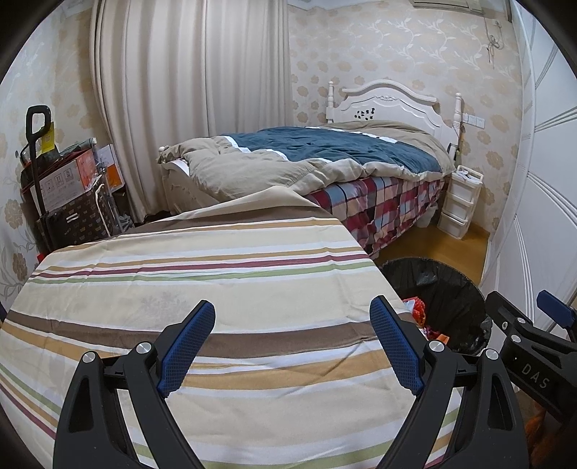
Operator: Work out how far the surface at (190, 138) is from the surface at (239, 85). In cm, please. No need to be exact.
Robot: I get 73 centimeters.
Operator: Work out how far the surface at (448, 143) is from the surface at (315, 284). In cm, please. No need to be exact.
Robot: I get 207 centimeters.
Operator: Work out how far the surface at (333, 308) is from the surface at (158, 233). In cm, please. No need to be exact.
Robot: I get 36 centimeters.
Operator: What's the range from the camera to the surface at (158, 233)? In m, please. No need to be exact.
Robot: I'd say 0.39 meters.
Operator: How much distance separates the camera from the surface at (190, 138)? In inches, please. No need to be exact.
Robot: Roughly 67 inches.
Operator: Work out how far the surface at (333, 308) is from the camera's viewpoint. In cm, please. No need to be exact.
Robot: About 25 centimeters from the camera.
